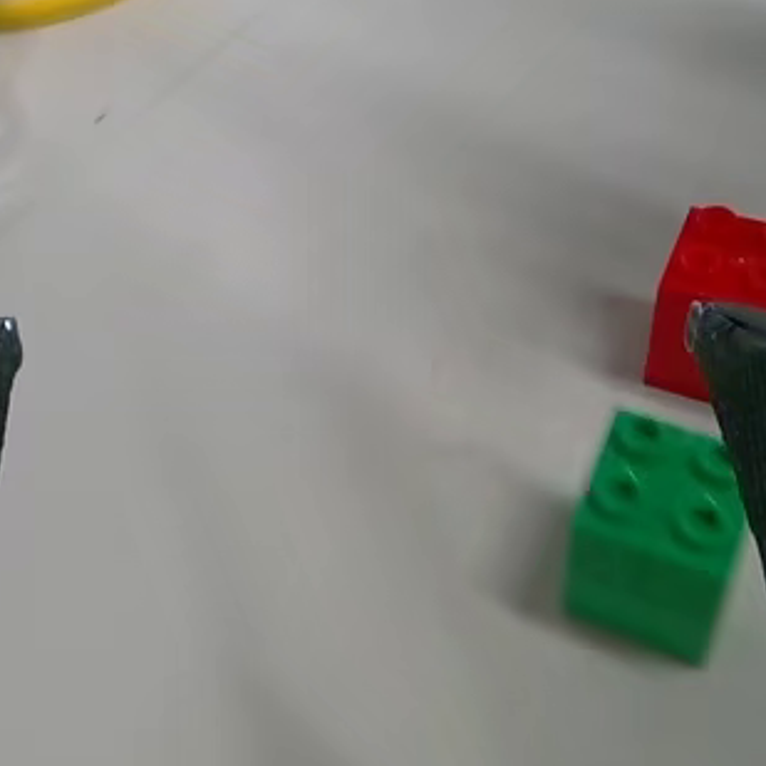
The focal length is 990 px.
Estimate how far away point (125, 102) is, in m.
0.401
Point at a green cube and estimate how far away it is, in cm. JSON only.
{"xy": [660, 516], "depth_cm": 18.4}
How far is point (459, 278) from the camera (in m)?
0.296
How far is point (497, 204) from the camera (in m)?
0.318
